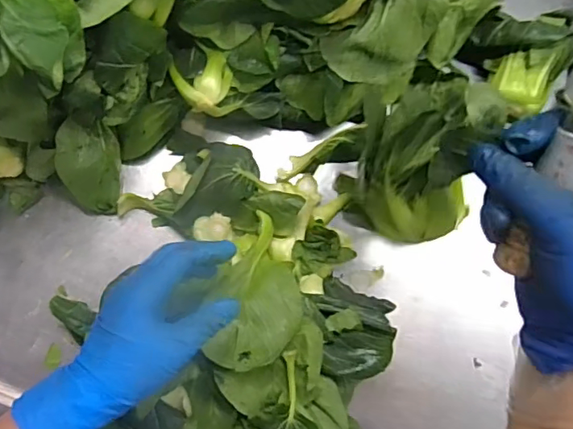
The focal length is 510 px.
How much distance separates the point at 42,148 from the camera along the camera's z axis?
41.0cm

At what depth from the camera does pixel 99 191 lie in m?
0.451

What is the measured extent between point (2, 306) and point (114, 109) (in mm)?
225

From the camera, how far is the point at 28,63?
0.296 metres

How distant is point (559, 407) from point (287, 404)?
18.5cm

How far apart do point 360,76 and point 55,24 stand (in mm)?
258

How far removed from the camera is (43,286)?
459mm

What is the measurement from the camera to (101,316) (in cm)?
32.9

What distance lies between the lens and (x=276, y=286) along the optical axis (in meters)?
0.430

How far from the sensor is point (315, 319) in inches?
17.31

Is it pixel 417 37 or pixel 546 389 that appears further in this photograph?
pixel 417 37

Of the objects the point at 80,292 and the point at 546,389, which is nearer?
the point at 546,389

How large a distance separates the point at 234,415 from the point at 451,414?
0.192 m

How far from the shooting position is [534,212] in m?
0.289

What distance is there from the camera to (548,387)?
0.311 m

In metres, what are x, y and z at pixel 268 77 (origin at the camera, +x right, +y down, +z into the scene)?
(-0.018, -0.117, 0.438)

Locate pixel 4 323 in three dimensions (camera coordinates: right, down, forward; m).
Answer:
(-0.273, 0.108, 0.449)

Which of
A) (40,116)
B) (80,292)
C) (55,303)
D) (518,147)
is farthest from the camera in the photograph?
(80,292)

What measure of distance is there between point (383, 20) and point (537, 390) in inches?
11.04

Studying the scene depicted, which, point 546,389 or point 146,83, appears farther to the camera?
point 146,83

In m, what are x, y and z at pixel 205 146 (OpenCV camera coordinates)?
(-0.080, -0.066, 0.485)

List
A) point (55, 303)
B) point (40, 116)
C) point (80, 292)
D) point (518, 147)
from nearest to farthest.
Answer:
point (518, 147) → point (40, 116) → point (55, 303) → point (80, 292)

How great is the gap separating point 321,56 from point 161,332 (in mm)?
266
